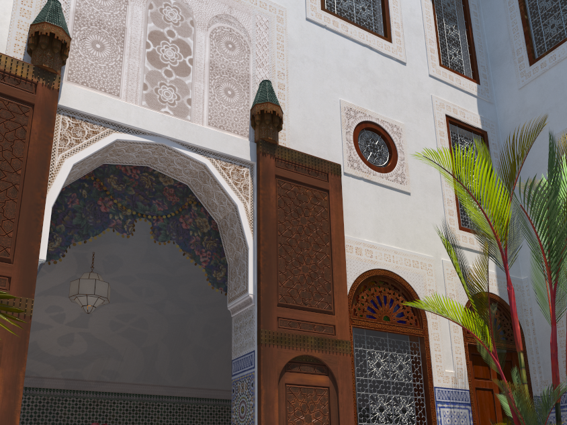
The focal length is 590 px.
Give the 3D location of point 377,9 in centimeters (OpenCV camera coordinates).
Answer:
(74, -158, 492)

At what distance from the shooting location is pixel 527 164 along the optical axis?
15.2ft

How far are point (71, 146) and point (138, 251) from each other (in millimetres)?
2580

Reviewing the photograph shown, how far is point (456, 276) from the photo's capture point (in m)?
4.01

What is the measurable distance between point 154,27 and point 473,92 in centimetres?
271

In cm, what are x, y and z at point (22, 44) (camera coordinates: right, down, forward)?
(-125, -79, 301)

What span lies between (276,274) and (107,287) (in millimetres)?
1540

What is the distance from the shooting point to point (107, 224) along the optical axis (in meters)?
3.16

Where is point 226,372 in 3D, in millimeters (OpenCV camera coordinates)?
(-537, 1479, 5339)

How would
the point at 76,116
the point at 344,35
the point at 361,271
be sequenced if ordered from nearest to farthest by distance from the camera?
the point at 76,116
the point at 361,271
the point at 344,35

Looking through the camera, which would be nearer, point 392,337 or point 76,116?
point 76,116

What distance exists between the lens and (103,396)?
4704 millimetres

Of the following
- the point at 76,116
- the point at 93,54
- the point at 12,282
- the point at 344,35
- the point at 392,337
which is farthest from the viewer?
the point at 392,337

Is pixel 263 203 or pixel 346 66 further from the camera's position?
pixel 346 66

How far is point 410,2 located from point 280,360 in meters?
3.31

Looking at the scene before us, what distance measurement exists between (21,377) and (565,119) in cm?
401

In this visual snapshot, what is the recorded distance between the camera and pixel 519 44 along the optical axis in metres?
5.01

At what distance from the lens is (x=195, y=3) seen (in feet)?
12.2

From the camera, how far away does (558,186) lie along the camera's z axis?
299 cm

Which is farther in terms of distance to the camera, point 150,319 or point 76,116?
point 150,319

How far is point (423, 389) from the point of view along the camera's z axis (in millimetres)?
3493

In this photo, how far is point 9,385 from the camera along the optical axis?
229 centimetres

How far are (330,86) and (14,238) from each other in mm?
2318
